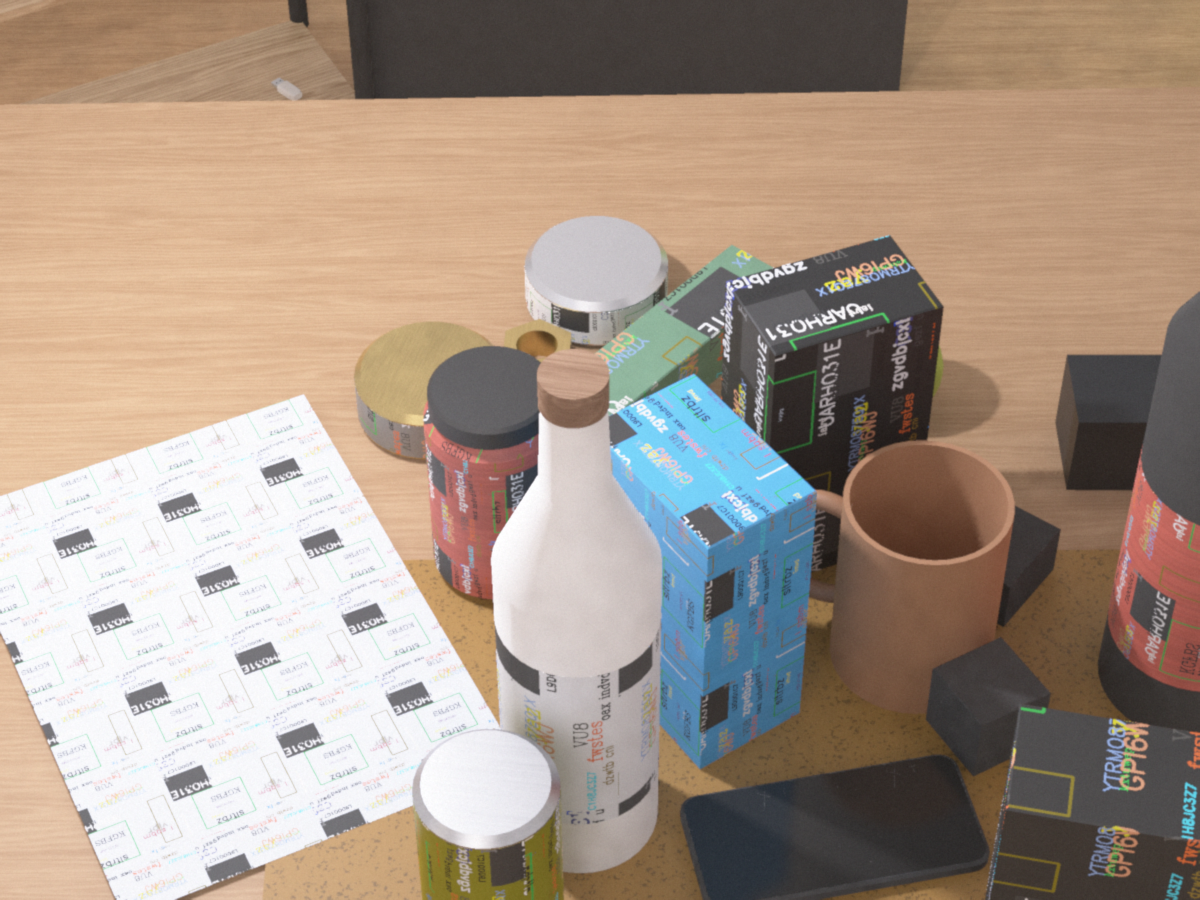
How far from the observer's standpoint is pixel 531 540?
43.47 inches

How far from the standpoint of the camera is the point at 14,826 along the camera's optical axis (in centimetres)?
126.8

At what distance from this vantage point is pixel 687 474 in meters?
1.200

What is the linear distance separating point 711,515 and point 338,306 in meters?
0.426

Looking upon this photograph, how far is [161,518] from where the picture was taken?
1.409 metres

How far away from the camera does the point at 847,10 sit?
107.95 inches

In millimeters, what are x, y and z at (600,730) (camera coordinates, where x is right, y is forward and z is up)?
(0, 1165, -128)

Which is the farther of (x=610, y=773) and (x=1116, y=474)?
(x=1116, y=474)

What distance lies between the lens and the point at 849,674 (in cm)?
131.6

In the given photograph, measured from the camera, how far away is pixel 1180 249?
1.566 m

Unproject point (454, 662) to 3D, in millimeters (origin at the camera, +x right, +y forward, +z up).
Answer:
(-76, 1336, -111)

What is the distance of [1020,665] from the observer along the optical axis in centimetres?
127.9

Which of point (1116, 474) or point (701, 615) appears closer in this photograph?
point (701, 615)

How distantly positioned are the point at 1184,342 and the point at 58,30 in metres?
2.019

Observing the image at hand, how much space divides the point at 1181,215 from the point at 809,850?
551 mm

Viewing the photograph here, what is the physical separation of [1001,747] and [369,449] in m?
0.403

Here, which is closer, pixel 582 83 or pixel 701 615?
pixel 701 615
